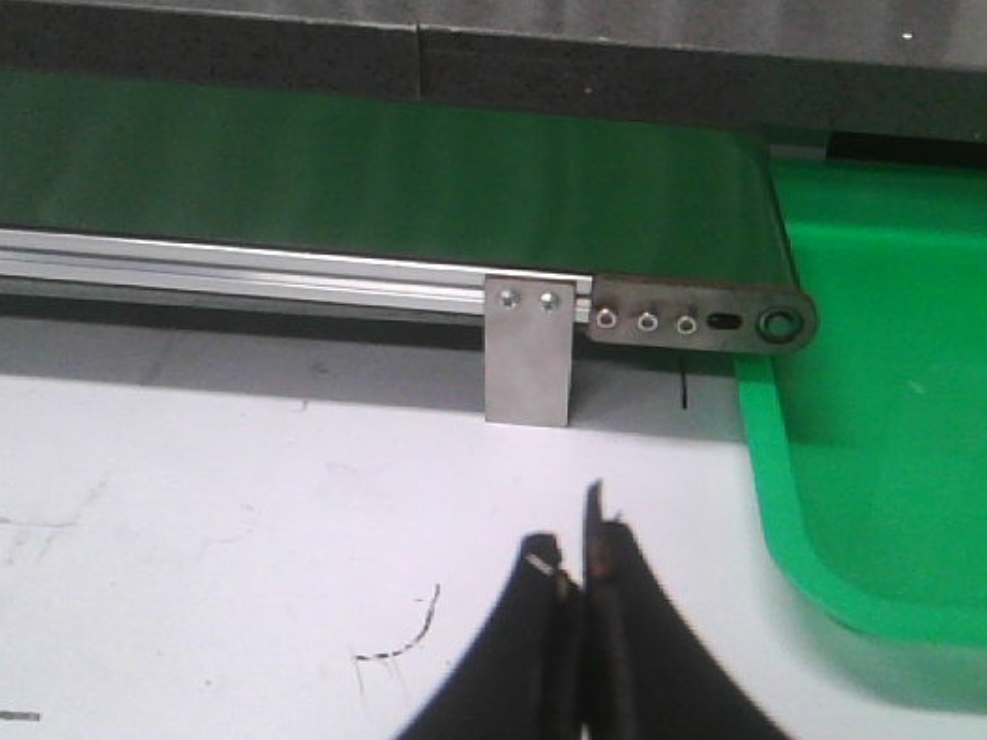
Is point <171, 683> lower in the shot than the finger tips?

yes

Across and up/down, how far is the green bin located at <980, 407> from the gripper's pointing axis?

right by 6.7 in / down by 3.5 in

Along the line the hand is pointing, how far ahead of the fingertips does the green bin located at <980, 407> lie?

10.2 in

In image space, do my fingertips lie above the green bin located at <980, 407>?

no

